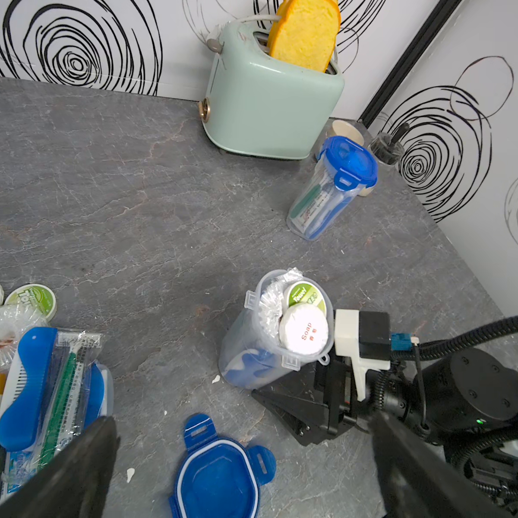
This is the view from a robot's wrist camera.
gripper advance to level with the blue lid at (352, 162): 14 in.
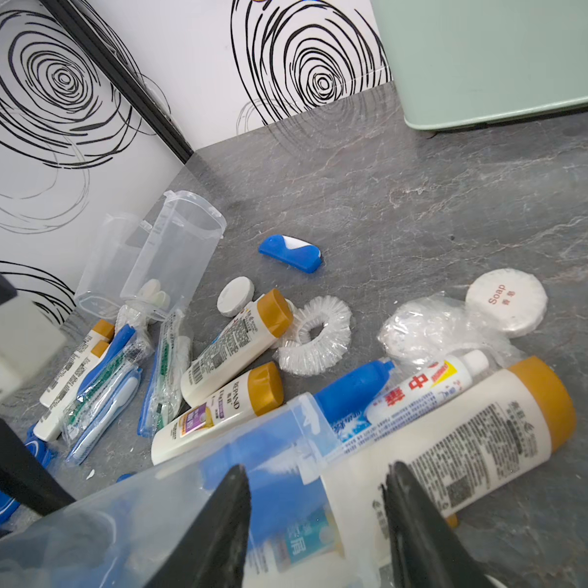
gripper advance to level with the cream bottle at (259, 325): 7 in.
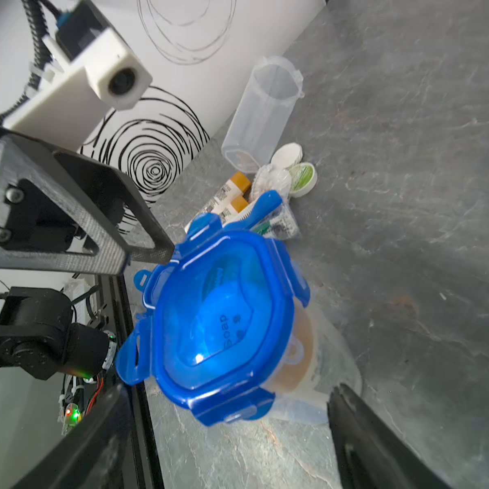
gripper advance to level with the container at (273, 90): 16 in.
